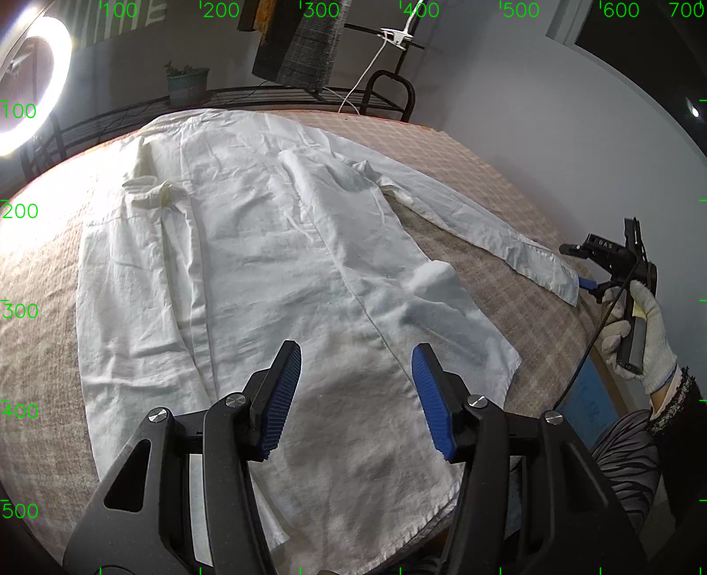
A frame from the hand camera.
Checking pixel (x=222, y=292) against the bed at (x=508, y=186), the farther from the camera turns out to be the bed at (x=508, y=186).
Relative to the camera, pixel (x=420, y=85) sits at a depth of 1199 millimeters.
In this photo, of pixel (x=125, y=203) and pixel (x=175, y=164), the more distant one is pixel (x=175, y=164).
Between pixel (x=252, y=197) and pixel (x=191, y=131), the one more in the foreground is pixel (x=252, y=197).
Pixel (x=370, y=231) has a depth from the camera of 270 millimeters.
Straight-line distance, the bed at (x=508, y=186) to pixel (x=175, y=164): 661 millimeters.
